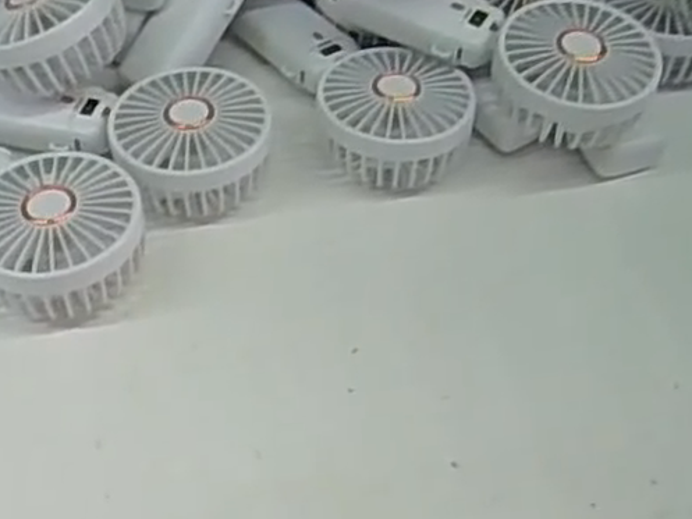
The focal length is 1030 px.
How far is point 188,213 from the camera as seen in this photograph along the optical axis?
0.554 metres

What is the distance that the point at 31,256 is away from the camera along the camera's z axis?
1.594 feet

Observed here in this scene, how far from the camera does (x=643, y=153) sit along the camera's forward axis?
0.604 meters

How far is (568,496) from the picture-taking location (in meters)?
0.477

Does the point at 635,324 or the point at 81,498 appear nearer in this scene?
the point at 81,498

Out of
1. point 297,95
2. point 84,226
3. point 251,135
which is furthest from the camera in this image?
point 297,95

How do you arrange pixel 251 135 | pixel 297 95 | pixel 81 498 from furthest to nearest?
pixel 297 95
pixel 251 135
pixel 81 498

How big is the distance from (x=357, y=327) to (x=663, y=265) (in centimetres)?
18.5

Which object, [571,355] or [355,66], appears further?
[355,66]

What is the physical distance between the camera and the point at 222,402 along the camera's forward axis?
0.489 meters

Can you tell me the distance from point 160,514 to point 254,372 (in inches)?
3.40

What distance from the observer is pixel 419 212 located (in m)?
0.583

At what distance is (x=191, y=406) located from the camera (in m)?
0.486

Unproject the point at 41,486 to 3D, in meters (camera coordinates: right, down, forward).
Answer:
(-0.134, 0.100, 0.451)

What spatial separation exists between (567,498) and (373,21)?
0.292 metres

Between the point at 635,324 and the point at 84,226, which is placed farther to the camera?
the point at 635,324

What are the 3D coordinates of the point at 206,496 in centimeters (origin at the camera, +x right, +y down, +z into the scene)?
(-6.2, 10.5, 45.6)

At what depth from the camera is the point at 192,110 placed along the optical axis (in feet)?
1.807

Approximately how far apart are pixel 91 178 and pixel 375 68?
178 mm

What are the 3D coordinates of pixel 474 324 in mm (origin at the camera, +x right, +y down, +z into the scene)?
(66, 34, 540)

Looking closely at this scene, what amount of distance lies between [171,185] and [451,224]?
159 millimetres

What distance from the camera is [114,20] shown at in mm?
557

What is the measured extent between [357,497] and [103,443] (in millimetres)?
117
